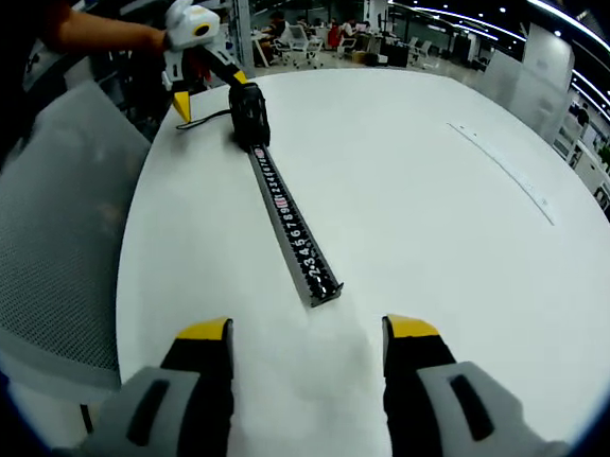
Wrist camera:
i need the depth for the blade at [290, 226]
approx. 193 mm
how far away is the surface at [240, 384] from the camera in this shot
approx. 124 mm
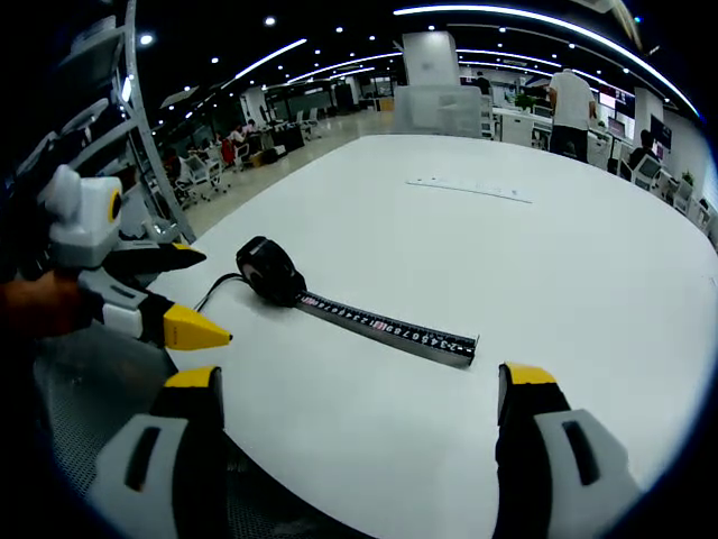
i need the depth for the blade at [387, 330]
approx. 242 mm
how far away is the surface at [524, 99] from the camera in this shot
approx. 2159 mm
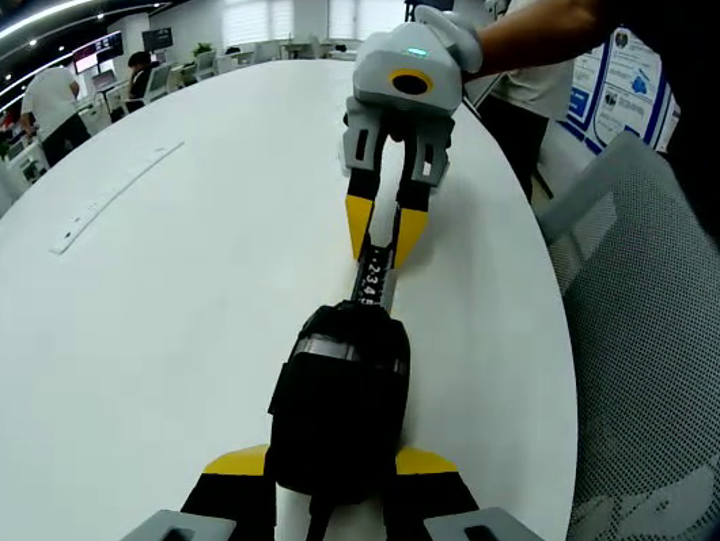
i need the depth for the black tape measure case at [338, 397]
approx. 85 mm
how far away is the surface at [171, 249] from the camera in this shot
approx. 236 mm
